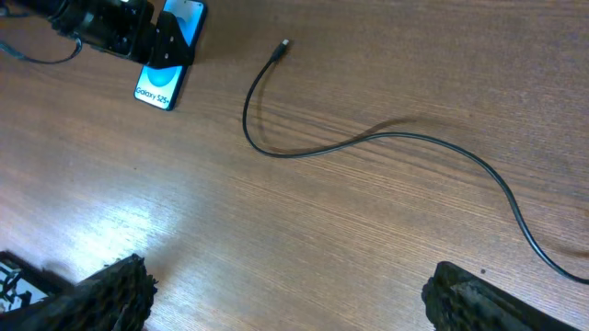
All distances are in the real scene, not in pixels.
**What's the distance between pixel (x=380, y=22) and pixel (x=56, y=85)? No need to be exact.**
roughly 54 cm

**Compute the depth of pixel (x=46, y=115) in camera coordinates. No need to be exact.**
roughly 52 cm

**ok so pixel (x=380, y=22) and pixel (x=56, y=85), which one is further away from the camera in this shot**
pixel (x=56, y=85)

**For this image, determine the depth of pixel (x=179, y=224). No need to be exact.**
roughly 40 cm

**What distance is there between pixel (x=46, y=115) and pixel (x=336, y=94)? No need to be exact.**
roughly 52 cm

**Which lies at the greater depth: pixel (x=501, y=146) or pixel (x=336, y=94)?**
pixel (x=336, y=94)

**What's the range from the camera to pixel (x=528, y=296)? No need to be exact.**
roughly 27 cm

